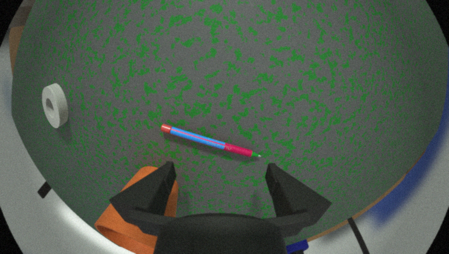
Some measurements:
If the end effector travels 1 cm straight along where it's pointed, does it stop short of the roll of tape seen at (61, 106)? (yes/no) Yes
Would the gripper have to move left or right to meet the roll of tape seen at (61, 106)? Left.
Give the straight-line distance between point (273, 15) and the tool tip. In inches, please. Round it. Approximately 5 in.
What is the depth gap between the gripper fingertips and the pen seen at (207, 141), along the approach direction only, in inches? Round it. About 1 in along the axis.
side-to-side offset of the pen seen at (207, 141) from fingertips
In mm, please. 12 mm left, approximately.
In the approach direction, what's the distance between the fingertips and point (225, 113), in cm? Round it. 3 cm along the approach axis.
